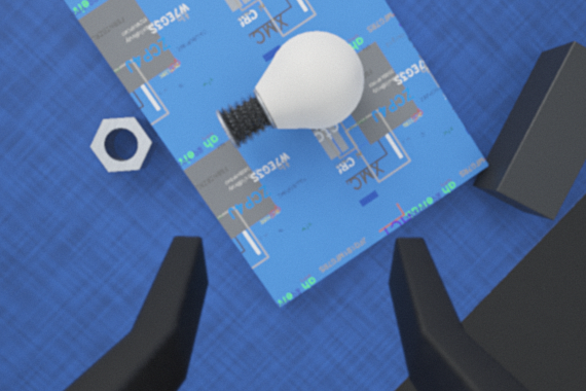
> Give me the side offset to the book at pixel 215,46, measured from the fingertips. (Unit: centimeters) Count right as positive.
-5.2
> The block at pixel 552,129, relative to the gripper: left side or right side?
right
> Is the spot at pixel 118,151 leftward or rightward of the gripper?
left
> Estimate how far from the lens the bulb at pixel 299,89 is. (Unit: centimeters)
22.6
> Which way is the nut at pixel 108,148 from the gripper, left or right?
left
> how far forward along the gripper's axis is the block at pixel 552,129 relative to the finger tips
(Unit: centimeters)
15.0
